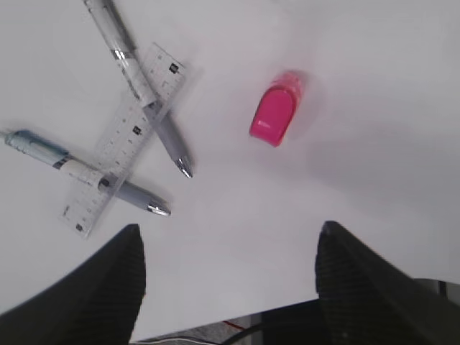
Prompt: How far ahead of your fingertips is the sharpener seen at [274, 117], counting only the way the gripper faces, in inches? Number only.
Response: 2.9

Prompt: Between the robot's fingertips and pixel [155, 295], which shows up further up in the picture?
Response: the robot's fingertips

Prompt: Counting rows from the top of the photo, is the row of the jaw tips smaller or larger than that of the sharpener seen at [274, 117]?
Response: larger

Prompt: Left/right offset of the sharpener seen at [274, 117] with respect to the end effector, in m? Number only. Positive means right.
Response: +0.026

